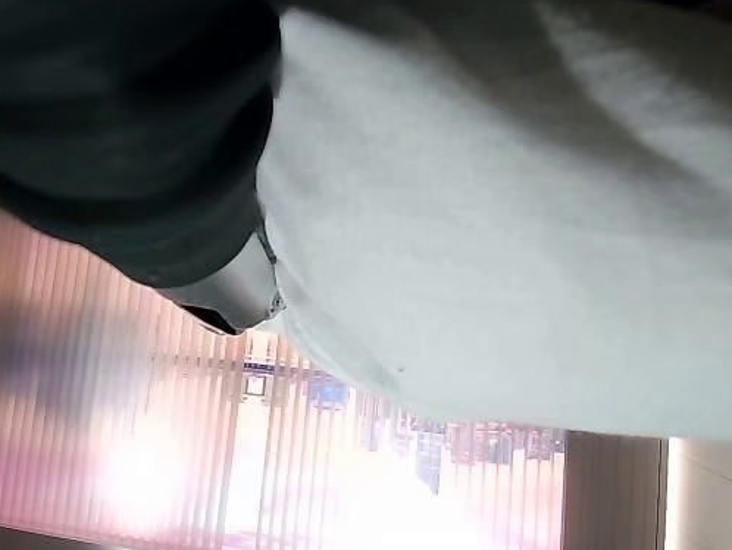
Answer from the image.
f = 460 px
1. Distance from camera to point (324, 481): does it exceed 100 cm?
yes
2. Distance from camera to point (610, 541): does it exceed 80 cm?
yes
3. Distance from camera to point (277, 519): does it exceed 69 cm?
yes
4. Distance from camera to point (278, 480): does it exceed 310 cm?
no
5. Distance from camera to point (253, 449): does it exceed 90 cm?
yes
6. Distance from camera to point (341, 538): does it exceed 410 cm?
no
